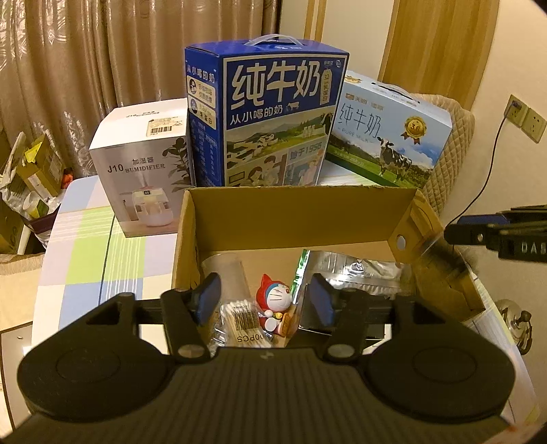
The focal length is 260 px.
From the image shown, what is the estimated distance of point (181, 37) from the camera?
38.57 inches

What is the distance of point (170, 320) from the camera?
0.074m

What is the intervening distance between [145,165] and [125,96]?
3.480 feet

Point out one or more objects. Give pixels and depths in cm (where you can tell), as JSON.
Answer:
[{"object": "silver foil pouch", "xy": [355, 270], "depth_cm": 32.4}, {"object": "clear plastic cup", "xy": [227, 273]}, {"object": "cardboard box", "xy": [273, 219], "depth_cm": 34.7}, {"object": "table", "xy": [85, 260], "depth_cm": 34.4}, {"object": "red-and-blue cat figurine", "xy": [275, 302], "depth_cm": 29.7}, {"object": "humidifier box", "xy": [143, 164], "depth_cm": 29.7}]

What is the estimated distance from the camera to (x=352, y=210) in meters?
0.353

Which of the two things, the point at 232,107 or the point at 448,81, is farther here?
the point at 448,81

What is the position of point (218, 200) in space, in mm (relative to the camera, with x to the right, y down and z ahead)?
(-58, -19, 309)

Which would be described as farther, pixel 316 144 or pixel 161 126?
pixel 316 144

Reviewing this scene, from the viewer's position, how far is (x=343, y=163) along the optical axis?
1.867 feet

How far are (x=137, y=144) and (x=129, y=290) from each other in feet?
0.684

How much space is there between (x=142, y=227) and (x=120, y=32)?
1074 millimetres

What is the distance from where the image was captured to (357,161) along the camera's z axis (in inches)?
21.44

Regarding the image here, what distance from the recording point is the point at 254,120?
0.988 feet

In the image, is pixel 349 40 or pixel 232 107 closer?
pixel 232 107

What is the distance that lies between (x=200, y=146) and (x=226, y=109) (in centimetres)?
9.2

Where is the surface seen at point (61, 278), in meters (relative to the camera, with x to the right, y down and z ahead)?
(-0.341, 0.103, 0.311)

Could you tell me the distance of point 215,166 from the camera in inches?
12.91

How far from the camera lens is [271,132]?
0.332m
